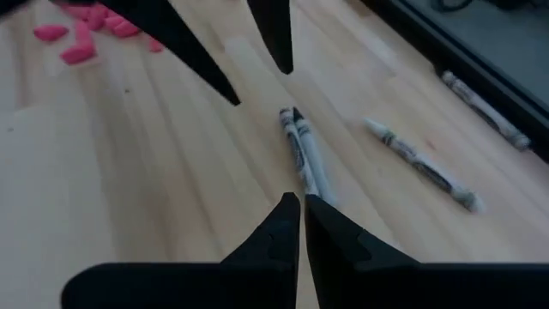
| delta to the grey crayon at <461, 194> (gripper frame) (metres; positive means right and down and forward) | [+0.104, +0.027, +0.059] |
